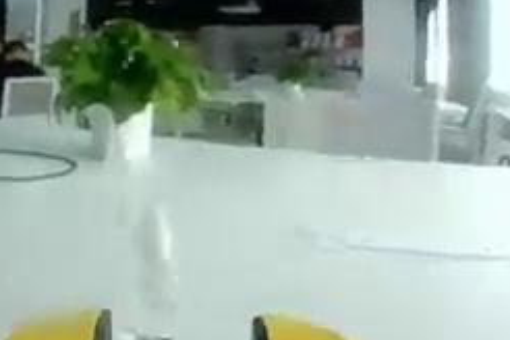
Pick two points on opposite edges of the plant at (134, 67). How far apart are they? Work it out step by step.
Physical size ≈ 28.3 cm
Edge pixels: (62, 80), (192, 58)
Size in pixels = √((192 − 62)² + (80 − 58)²) = 132 px
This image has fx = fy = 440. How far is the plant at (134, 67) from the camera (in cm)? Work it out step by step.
Distance = focal length × physical size / size in pixels = 440 × 28.3 / 132 = 94.3 cm
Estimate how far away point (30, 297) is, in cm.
35.6
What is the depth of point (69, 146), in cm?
116.7
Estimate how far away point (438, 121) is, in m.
1.078
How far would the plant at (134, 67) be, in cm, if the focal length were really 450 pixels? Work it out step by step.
Distance = focal length × physical size / size in pixels = 450 × 28.3 / 132 = 96.5 cm
